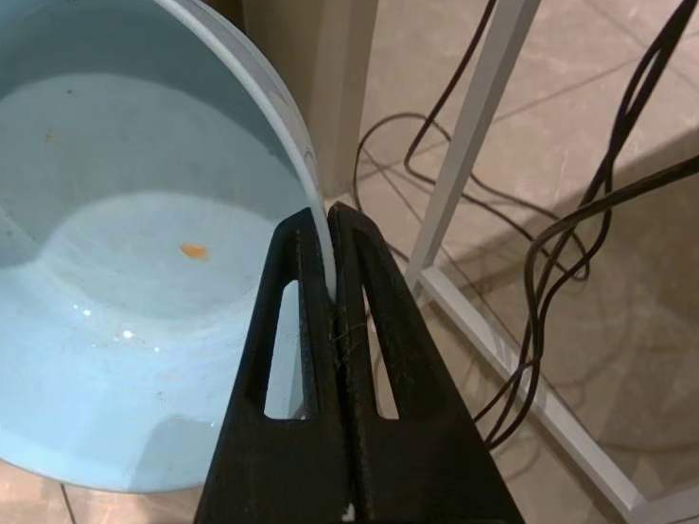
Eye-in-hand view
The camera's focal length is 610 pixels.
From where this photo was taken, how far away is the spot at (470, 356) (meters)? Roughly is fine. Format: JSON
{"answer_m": 0.84}

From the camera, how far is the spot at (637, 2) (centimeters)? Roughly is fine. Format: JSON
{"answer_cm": 128}

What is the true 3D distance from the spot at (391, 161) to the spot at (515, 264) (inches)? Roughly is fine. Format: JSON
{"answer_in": 10}

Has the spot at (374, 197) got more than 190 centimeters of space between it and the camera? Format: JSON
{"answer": false}

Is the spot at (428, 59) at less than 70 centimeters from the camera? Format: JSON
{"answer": false}

